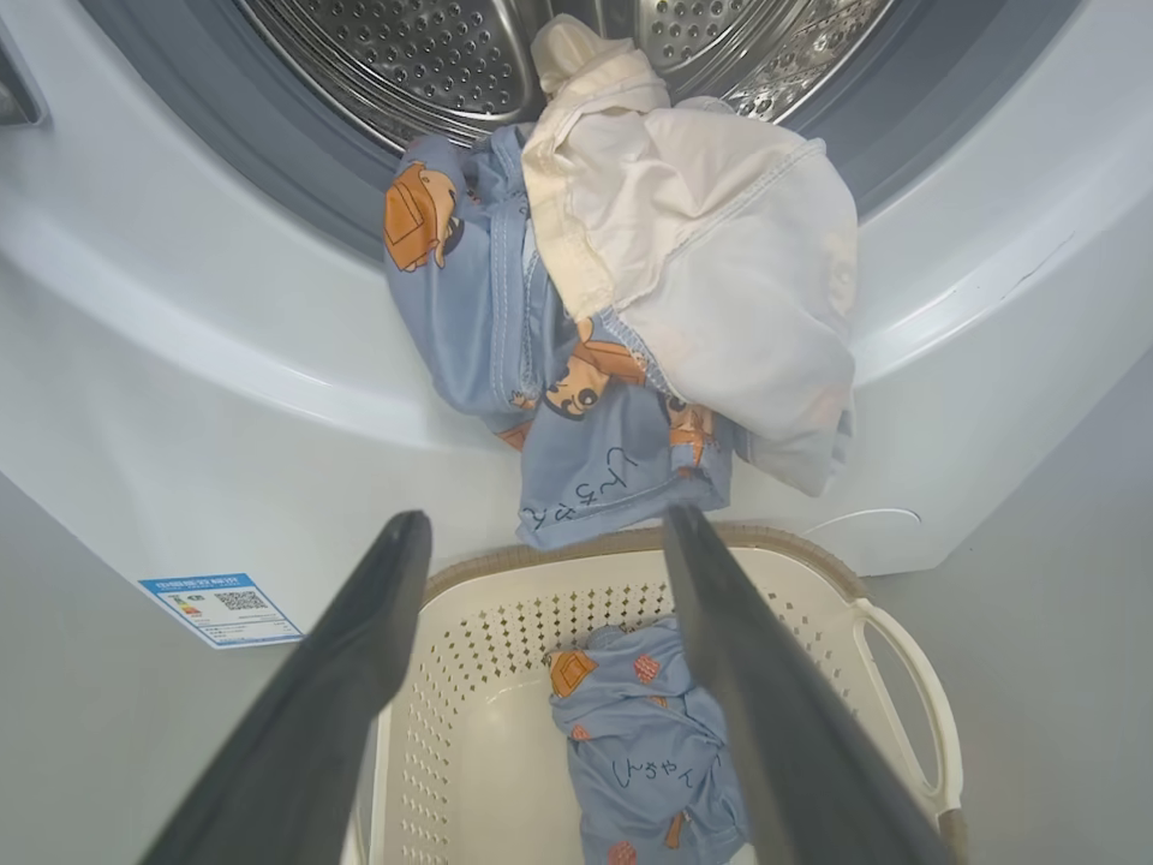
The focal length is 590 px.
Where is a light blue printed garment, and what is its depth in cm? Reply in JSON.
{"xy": [625, 448], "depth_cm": 24.4}
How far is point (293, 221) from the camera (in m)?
0.226
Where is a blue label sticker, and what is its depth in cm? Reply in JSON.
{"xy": [223, 592], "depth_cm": 41.8}
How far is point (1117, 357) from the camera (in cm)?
26.1
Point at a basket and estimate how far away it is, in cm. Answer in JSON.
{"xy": [470, 806], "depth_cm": 38.6}
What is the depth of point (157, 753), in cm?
41.3
